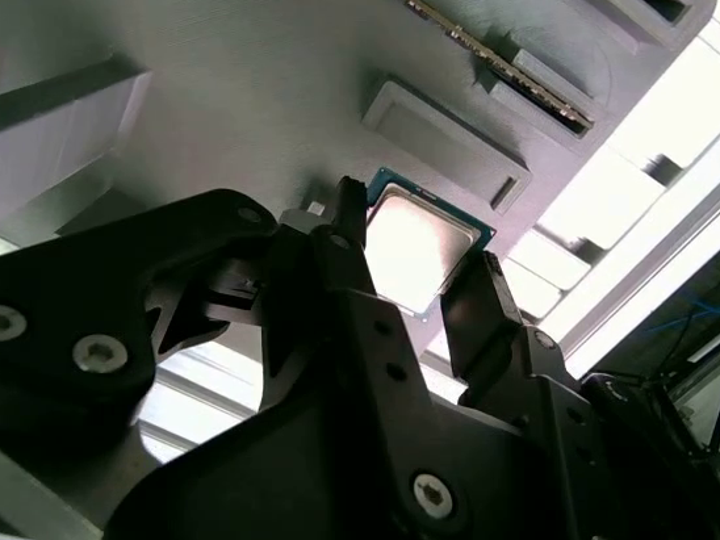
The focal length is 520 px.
What's the length of the vector from the point at <351, 41> to the point at <630, 46>? Measure in meters. Use a full sentence. Between the point at <351, 41> and the point at <630, 46>, the distance is 0.087m.
Which one's nearer, the point at <630, 46> or the point at <238, 139>? Use a full sentence. Of the point at <630, 46> and the point at <238, 139>, the lower depth value goes to the point at <630, 46>.
What's the distance to the point at <490, 146> from the camera position? Measure in meters. Use a full sentence. The point at <490, 146> is at a depth of 0.168m.
Report the point-to-point distance between the point at <490, 146> and the point at <214, 151>. Measure in meters. Use a full sentence. In the real scene, the point at <490, 146> and the point at <214, 151> are separated by 0.096m, point to point.
Say the depth of the point at <351, 41>. Measure in meters. Use a full sentence. From the look of it, the point at <351, 41> is 0.165m from the camera.
Does the camera see the point at <214, 151> from a shorter distance than the point at <118, 444>? No
